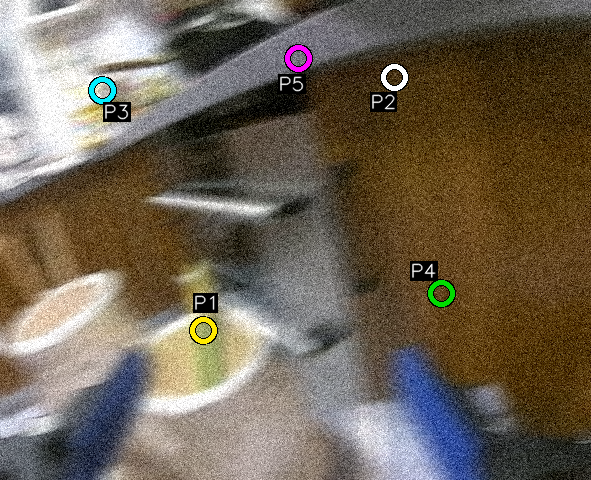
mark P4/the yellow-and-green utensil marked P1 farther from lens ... mark P4
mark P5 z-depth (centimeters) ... 30
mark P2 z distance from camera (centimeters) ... 27
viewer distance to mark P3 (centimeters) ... 144
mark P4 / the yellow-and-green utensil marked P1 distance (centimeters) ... 23
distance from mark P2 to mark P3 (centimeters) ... 164
